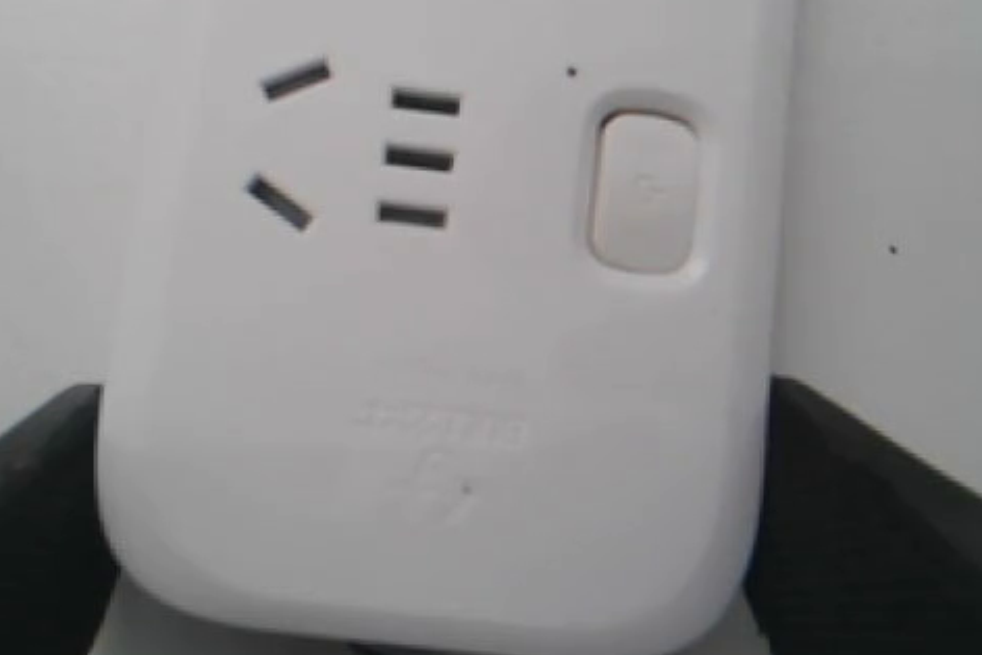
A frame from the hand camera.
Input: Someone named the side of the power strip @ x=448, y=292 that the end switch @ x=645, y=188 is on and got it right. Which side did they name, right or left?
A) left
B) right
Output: B
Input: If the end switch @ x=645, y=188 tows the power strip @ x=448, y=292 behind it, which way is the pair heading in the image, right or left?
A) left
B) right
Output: B
